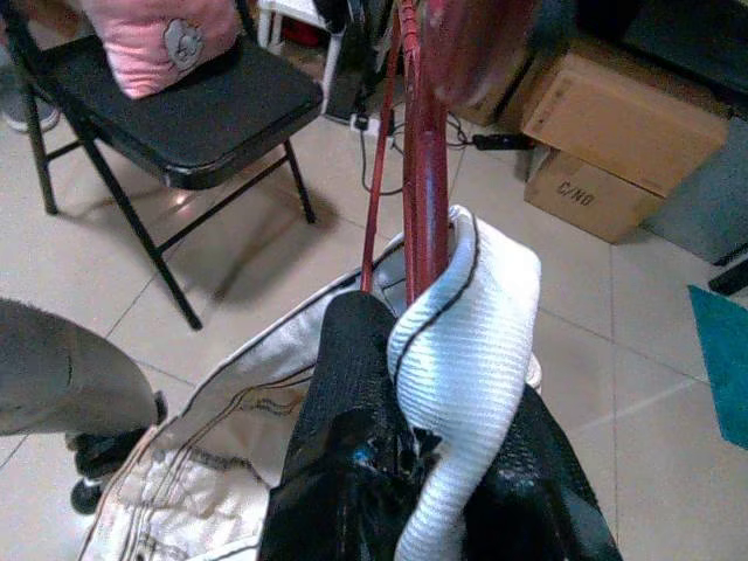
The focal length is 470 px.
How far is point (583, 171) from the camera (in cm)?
131.5
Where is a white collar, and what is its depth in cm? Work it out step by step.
Pixel: (468, 351)
Edge pixels: (390, 377), (520, 398)
Apparent size = √((520 − 390)² + (398 − 377)²) = 132 px
Actual size ≈ 1.7 cm
Depth = focal length × actual size / apparent size = 470 × 1.7 / 132 = 6.1 cm
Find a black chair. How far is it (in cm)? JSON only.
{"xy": [174, 105], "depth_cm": 80.3}
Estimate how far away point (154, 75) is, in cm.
78.9
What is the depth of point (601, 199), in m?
1.352
